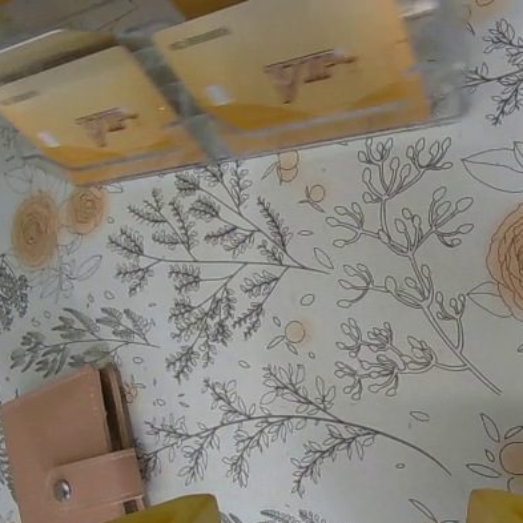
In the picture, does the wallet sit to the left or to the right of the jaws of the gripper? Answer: left
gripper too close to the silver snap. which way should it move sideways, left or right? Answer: right
